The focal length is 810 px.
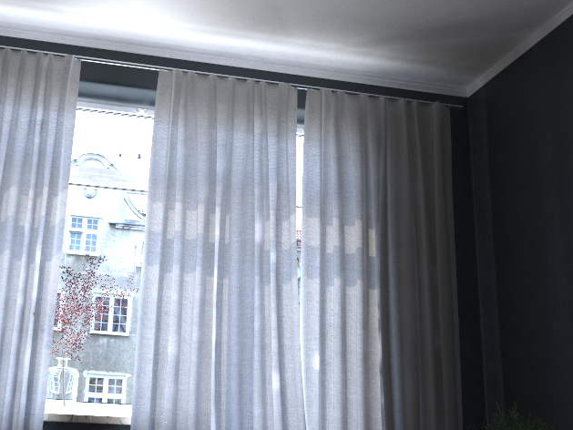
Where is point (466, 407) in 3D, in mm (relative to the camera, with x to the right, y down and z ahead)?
(1032, 1107, 4798)

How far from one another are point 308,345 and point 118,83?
73.8 inches

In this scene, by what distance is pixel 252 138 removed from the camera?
461 cm

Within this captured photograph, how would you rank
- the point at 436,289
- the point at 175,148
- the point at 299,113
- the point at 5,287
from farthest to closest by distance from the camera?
the point at 299,113
the point at 436,289
the point at 175,148
the point at 5,287

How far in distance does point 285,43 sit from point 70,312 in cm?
200

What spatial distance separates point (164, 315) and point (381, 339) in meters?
1.21

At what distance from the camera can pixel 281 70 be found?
16.5 ft

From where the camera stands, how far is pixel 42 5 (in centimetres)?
435

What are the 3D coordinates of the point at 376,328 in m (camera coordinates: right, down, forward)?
(0.49, 0.62, 4.53)

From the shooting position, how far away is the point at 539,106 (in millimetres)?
4579

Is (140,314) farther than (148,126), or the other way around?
(148,126)

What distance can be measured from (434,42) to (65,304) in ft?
8.49

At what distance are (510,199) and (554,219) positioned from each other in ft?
1.46

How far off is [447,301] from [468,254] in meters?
0.48

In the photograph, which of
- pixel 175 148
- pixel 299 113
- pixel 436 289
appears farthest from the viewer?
pixel 299 113

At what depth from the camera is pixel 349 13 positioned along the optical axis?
4.44m

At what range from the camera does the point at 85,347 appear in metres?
4.46

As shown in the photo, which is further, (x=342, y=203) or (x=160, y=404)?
(x=342, y=203)

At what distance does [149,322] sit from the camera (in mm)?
4203

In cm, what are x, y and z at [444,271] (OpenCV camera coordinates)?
(90, 32, 474)

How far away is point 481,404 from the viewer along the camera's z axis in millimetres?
4831

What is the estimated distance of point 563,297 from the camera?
167 inches

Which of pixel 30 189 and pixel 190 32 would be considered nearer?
pixel 30 189
